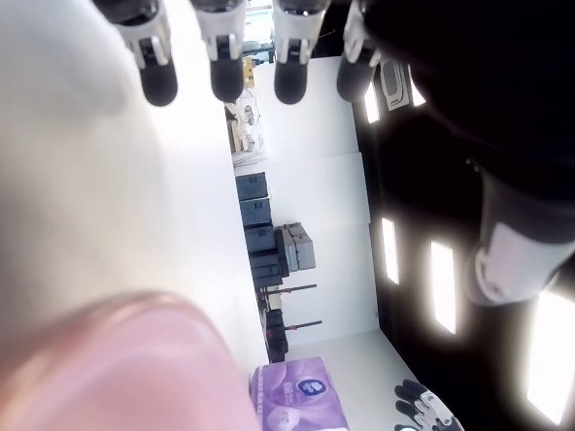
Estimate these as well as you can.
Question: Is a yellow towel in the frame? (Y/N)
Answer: N

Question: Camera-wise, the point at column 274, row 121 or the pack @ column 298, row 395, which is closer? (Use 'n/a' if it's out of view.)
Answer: pack @ column 298, row 395

